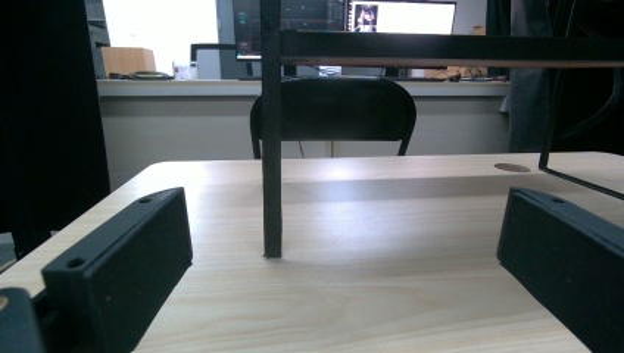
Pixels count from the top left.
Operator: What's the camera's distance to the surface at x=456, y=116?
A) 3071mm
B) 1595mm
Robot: B
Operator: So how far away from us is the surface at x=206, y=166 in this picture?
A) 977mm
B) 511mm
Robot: B
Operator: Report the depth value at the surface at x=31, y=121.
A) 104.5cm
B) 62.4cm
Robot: A
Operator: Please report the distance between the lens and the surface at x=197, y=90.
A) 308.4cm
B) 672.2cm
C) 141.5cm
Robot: C
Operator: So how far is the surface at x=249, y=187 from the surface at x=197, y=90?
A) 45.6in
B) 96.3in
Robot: A
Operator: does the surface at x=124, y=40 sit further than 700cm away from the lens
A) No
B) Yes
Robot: A
